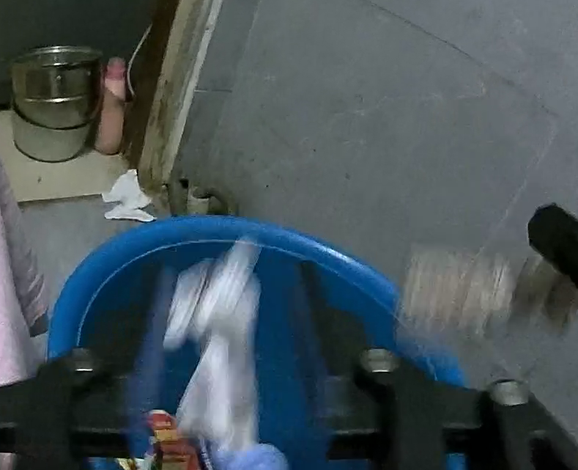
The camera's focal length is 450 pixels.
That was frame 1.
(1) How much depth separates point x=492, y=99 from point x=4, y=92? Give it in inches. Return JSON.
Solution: {"result_in": 16.7}
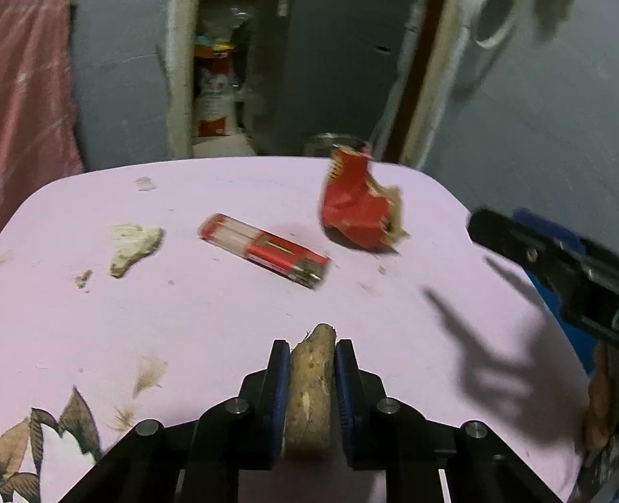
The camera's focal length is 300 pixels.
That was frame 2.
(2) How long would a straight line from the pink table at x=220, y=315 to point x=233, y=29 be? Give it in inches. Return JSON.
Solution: {"result_in": 67.5}
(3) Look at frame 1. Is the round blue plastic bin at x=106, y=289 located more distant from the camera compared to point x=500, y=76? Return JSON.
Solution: {"result": false}
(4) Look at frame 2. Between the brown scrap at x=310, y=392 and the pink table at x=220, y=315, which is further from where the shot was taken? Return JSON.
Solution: {"result": "pink table"}
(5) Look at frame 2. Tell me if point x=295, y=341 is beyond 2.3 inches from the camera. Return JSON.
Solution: {"result": true}
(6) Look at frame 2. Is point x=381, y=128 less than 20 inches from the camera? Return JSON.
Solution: {"result": false}
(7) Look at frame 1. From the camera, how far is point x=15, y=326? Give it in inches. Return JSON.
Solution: {"result_in": 5.7}
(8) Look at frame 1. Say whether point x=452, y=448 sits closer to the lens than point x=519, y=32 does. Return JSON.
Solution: {"result": true}
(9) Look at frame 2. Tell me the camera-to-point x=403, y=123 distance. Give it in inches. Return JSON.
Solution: {"result_in": 35.4}
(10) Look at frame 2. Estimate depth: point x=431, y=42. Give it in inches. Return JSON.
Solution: {"result_in": 26.7}
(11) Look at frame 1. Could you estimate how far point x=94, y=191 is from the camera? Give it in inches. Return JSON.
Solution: {"result_in": 36.3}
